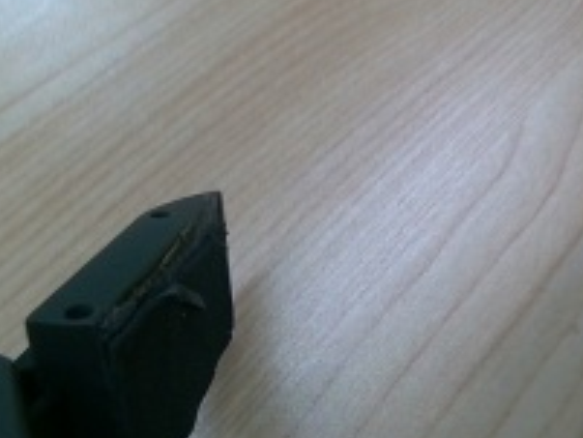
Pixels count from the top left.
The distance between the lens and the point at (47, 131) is 13.5 centimetres.
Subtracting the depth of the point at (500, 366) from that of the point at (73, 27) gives 4.3 centimetres.
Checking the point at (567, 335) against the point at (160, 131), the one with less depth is the point at (567, 335).
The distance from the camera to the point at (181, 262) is 8.1 centimetres.
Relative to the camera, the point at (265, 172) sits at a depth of 12.5 centimetres.
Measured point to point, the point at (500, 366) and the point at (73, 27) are 11.4 centimetres apart.
